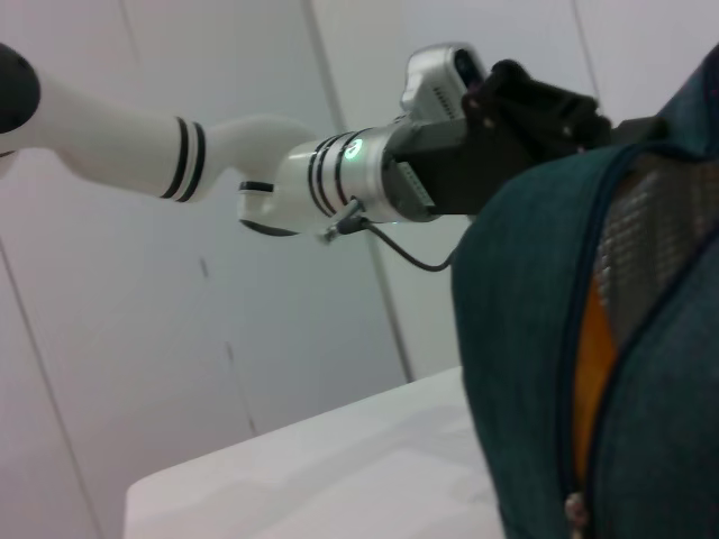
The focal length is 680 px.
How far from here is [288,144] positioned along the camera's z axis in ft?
1.674

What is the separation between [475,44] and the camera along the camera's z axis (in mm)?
906

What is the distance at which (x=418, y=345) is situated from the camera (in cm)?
151.6

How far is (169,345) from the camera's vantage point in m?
1.494

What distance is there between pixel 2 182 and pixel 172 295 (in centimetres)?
41.1

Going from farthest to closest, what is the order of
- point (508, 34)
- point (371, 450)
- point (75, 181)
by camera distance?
1. point (75, 181)
2. point (508, 34)
3. point (371, 450)

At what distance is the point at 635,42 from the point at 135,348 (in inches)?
46.46

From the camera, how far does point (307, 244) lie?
1541mm

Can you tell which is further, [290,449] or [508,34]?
[508,34]

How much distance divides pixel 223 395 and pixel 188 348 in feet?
0.429

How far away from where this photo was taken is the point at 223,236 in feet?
4.954

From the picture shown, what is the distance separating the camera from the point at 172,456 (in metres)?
1.502

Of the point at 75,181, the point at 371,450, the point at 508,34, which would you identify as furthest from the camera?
the point at 75,181

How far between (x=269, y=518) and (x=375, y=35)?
953 mm

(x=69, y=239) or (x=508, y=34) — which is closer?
(x=508, y=34)

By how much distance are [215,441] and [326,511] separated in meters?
1.077

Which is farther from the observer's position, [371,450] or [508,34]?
[508,34]

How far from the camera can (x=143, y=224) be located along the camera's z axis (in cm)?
147.9

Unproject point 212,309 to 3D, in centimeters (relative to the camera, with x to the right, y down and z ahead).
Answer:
(-34.2, 8.3, 151.1)

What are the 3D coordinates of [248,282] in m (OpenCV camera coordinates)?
(-0.265, 0.024, 1.523)

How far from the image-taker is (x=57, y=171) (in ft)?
4.730

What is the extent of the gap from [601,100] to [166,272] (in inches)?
41.02

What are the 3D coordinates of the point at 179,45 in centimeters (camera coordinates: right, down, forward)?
(-40.4, -48.8, 147.6)
